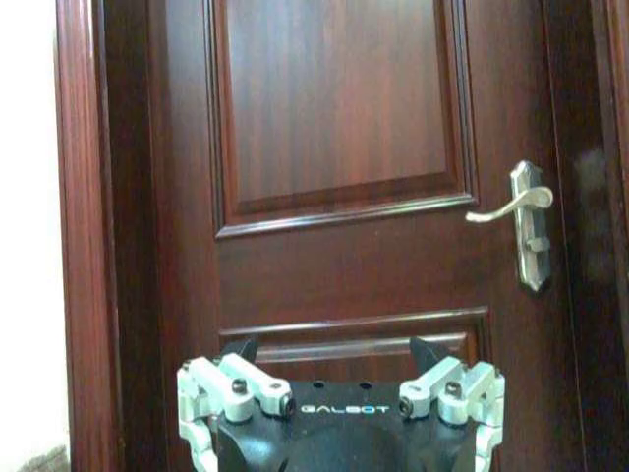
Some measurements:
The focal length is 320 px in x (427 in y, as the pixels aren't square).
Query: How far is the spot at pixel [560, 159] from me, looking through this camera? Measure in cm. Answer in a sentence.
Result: Relative to the camera, the spot at pixel [560, 159] sits at a depth of 48.3cm.
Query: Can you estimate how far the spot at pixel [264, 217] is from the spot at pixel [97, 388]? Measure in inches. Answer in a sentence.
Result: The actual distance between the spot at pixel [97, 388] and the spot at pixel [264, 217] is close to 12.6in.
